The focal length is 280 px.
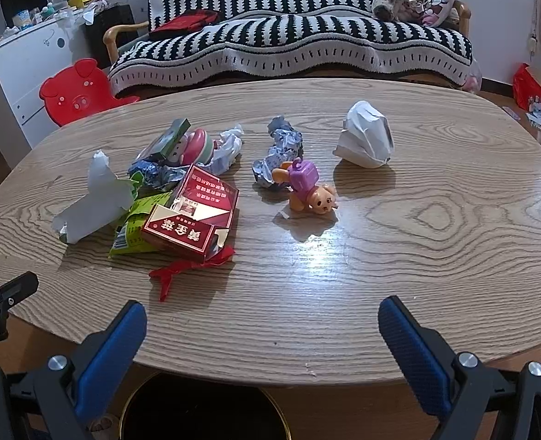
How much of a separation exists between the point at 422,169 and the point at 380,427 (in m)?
0.523

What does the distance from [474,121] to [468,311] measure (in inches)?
14.68

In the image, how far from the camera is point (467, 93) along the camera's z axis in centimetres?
46.1

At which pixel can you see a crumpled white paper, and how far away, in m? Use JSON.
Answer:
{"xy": [365, 140], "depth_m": 0.270}

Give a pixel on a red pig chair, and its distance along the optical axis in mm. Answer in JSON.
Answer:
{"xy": [77, 92], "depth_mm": 959}

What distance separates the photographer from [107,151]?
1.428ft

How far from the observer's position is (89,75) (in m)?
0.981

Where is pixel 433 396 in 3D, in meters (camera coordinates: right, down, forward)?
(0.049, 0.052, 0.061)

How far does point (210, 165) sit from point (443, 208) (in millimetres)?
253

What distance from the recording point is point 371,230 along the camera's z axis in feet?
0.820

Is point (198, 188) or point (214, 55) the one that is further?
point (214, 55)

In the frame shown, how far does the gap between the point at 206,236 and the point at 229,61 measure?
1.010 meters

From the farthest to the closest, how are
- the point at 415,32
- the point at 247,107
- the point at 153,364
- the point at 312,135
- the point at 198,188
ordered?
the point at 415,32, the point at 247,107, the point at 312,135, the point at 198,188, the point at 153,364

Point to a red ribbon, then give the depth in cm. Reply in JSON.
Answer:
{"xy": [165, 276], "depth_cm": 23.6}

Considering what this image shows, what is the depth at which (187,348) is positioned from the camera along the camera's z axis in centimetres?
19.3

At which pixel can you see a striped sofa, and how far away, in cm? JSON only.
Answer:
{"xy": [289, 37], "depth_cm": 92.6}

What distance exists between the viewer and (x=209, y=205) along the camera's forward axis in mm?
248

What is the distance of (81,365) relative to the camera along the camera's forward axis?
0.062 metres

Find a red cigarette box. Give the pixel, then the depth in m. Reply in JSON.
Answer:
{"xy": [188, 221], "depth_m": 0.217}

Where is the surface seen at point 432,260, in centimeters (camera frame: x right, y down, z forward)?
(14.2, 3.5, 21.8)

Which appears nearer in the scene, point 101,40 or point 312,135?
point 312,135

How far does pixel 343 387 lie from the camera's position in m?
0.164
